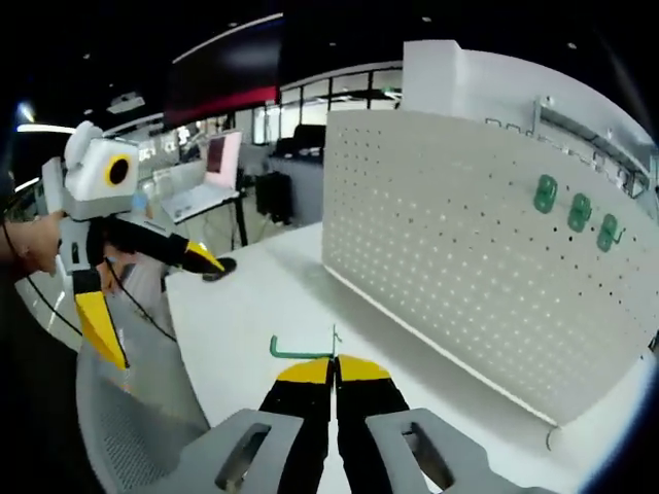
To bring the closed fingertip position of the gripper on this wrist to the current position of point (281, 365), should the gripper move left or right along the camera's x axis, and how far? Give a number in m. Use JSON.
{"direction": "left", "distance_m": 0.096}

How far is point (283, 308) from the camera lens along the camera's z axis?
43.2cm

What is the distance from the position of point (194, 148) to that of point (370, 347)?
191.54 inches

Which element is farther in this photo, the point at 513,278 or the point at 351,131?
the point at 351,131

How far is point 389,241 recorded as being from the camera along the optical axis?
1.207 ft

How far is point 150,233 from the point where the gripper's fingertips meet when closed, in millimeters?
204

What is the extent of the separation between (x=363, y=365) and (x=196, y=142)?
16.280 ft

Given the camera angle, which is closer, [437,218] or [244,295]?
[437,218]

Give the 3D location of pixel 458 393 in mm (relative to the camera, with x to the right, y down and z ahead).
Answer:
(208, 230, 264)

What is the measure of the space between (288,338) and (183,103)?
0.91 m

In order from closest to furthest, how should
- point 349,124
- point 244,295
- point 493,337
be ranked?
point 493,337
point 349,124
point 244,295

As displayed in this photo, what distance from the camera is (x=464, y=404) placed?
243mm

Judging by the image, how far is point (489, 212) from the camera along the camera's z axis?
8.63 inches

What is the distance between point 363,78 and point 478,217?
4.26 metres

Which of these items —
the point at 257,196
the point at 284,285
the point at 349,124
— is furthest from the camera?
the point at 257,196

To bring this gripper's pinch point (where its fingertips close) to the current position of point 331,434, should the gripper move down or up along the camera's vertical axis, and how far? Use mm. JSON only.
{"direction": "down", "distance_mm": 189}

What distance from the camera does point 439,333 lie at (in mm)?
339

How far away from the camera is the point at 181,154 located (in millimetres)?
3473

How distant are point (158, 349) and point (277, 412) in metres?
0.37

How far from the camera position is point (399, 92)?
2.74 metres

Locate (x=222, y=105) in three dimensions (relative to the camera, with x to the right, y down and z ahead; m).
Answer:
(-0.366, -0.498, 0.531)

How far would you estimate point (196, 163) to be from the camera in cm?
320.0

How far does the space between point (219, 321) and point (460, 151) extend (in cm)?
49.8

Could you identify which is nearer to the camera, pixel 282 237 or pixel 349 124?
pixel 349 124

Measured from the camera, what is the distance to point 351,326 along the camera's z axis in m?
0.40

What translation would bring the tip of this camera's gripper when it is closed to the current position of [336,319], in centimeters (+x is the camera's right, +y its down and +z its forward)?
(-0.5, 7.1, 28.6)

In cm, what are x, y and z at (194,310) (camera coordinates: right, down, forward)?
(-30.4, 12.1, 39.7)
